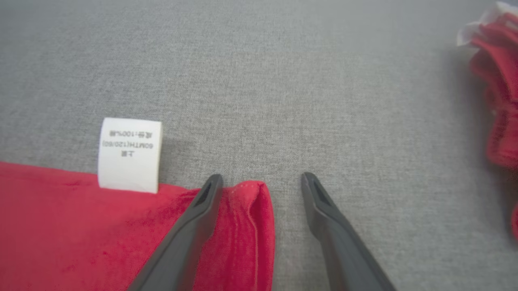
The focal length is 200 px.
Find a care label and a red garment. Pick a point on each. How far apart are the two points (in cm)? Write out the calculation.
Care label: at (130, 142), depth ≈ 8.6 cm
Red garment: at (83, 231), depth ≈ 8.5 cm
Difference across the image ≈ 4.5 cm
Depth difference = 8.6 - 8.5 = 0.1 cm
Distance = sqrt(difference across the image^2 + depth difference^2) = sqrt(4.5^2 + 0.1^2) = 4.5 cm
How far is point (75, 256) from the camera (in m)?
0.082
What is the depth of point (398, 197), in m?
0.094
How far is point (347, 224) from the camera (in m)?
0.071
